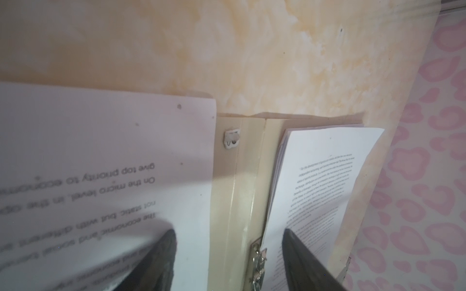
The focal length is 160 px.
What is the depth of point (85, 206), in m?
0.061
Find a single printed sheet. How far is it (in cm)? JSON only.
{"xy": [101, 151], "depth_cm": 6.0}
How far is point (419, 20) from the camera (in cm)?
24.6
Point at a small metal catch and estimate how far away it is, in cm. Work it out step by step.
Location: (232, 138)
Endpoints: (231, 148), (232, 129)
Size in the image = sqrt((232 - 231)**2 + (148 - 129)**2) = 19 px
Physical size ~ 1.0 cm
Depth = focal length * physical size / size in the image = 160 * 1.0 / 19 = 8.4 cm
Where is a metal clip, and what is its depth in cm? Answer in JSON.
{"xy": [257, 262], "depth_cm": 14.4}
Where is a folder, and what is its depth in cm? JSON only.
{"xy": [242, 176], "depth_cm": 10.6}
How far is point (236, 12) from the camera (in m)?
0.077
